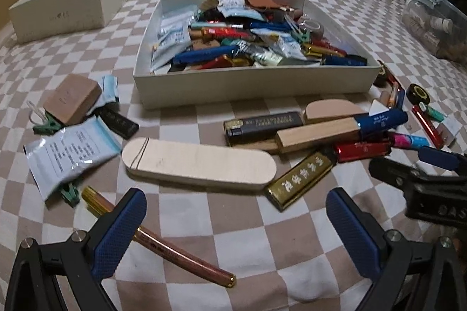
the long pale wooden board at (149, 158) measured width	0.04 metres
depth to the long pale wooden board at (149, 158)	0.17 metres
